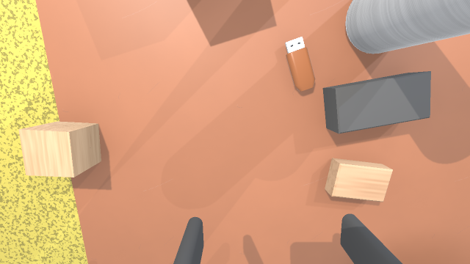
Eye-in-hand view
gripper tip distance to the cube at <60, 148>: 16 cm
fingertip-to-pixel <448, 158> distance: 21 cm
Camera frame vertical offset sign from the gripper's centerline for the block at <377, 102>: up
